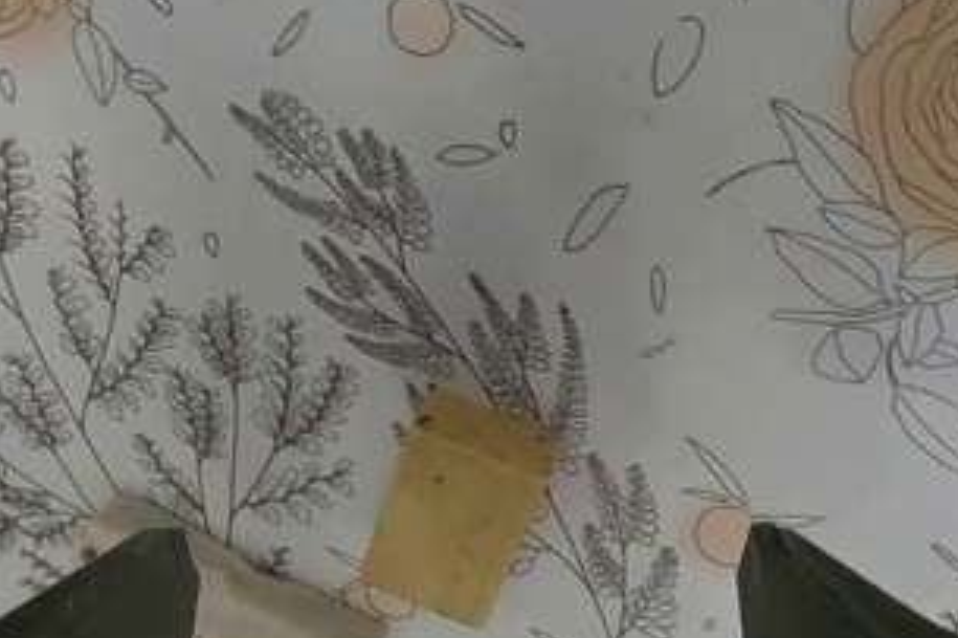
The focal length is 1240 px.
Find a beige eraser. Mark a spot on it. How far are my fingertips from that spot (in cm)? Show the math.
Where the fingertips would meet: at (464, 556), depth ≈ 14.9 cm
Beige eraser: at (469, 479), depth ≈ 18.2 cm
Forward = object depth − fingertip depth = 18.2 − 14.9 = 3.3 cm
Right of the fingertips ≈ 0.0 cm
Down from the fingertips ≈ -0.7 cm
Distance = √(forward² + right² + down²) = √(3.3² + 0.0² + (-0.7)²) = 3.4 cm
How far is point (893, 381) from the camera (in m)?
0.171
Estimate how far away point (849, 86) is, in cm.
15.3
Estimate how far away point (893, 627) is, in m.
0.108
